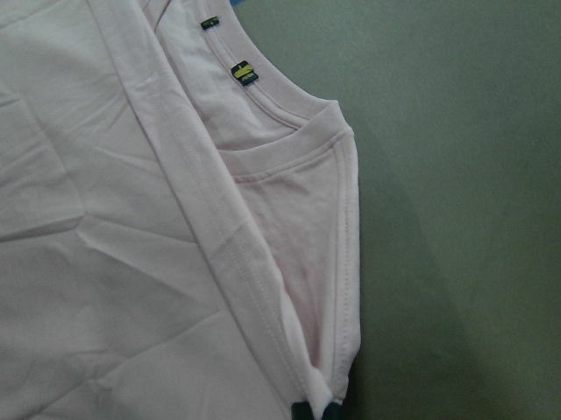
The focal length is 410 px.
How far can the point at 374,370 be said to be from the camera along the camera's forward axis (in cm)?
19.2

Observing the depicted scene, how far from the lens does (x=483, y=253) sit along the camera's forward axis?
19.9cm

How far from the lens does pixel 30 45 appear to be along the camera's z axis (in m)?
0.300

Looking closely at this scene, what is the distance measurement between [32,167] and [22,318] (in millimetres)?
97

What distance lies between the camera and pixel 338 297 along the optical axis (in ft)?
0.624

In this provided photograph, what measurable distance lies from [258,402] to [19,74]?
11.07 inches

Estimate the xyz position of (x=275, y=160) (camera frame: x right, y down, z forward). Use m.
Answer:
(-0.003, -0.028, 0.232)

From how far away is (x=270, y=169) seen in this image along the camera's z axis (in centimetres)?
23.2

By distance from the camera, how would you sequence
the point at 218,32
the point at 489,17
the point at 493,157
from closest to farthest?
the point at 493,157 < the point at 489,17 < the point at 218,32

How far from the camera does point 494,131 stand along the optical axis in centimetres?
21.6

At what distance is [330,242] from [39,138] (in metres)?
0.208

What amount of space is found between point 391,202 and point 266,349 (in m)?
0.099

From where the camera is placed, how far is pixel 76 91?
0.278m

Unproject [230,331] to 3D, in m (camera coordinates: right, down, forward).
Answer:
(-0.026, 0.062, 0.205)

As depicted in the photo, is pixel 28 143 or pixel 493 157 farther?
pixel 28 143

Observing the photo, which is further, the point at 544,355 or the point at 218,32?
the point at 218,32

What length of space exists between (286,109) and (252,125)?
0.072 ft

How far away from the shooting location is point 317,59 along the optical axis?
0.822 ft

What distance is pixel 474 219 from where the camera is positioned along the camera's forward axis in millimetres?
205

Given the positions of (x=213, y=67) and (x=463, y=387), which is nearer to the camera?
(x=463, y=387)

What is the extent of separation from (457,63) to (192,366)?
0.221 metres

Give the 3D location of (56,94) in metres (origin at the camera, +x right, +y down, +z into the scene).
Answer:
(-0.157, -0.080, 0.281)

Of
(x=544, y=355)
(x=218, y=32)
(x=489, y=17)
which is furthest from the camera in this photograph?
(x=218, y=32)
